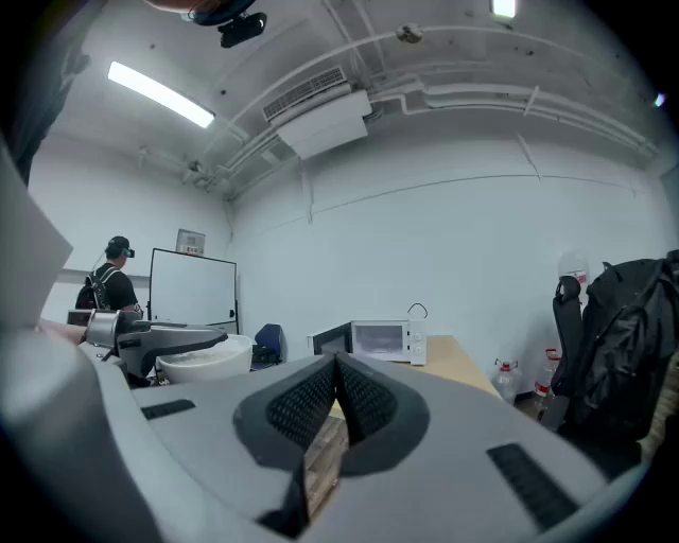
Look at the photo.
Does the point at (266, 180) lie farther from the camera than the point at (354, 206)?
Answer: yes
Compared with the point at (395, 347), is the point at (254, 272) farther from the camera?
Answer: yes
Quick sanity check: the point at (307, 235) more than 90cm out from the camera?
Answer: yes
